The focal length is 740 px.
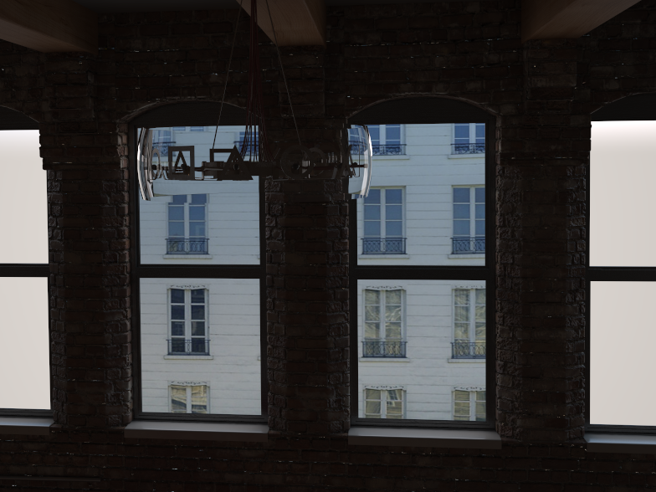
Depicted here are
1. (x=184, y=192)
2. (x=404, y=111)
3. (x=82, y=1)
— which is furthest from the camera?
(x=404, y=111)

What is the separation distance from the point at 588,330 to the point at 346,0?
2562 mm

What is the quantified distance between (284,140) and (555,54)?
266 centimetres

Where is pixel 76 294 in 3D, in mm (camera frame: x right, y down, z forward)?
(-1653, 321, 4849)

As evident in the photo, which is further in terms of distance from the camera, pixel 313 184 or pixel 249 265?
pixel 249 265

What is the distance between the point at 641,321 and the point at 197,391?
2904 millimetres

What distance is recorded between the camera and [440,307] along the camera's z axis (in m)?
4.87

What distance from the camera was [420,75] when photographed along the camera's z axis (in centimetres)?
450

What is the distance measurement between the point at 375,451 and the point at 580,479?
4.14 feet

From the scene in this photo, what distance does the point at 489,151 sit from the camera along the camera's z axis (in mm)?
4740

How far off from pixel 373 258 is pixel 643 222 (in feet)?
5.60

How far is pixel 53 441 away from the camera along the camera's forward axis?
498 cm

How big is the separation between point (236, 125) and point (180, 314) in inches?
120

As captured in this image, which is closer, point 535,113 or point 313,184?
point 313,184

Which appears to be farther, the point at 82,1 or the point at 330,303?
the point at 330,303

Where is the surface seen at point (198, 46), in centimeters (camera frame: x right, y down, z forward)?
(-81, -126, 457)

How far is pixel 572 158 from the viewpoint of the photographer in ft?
14.9

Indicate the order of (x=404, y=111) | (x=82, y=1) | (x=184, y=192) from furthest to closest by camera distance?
(x=404, y=111) > (x=82, y=1) > (x=184, y=192)

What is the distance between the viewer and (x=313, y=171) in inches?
87.1

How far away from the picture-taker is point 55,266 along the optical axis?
4.88 meters

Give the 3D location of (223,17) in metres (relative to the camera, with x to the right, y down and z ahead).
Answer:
(-0.65, -1.44, 4.54)

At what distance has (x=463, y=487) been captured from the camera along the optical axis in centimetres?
482

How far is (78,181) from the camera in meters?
4.77
